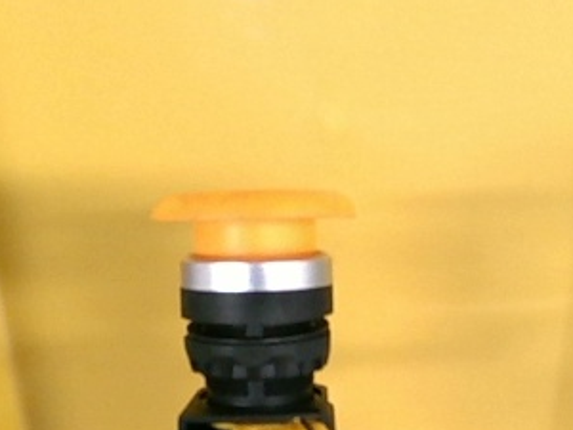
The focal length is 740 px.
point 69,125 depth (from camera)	9 in
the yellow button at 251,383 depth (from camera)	5 in
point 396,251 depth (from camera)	9 in
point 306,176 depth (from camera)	9 in
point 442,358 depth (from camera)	10 in
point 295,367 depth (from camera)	5 in
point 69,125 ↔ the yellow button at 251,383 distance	5 in
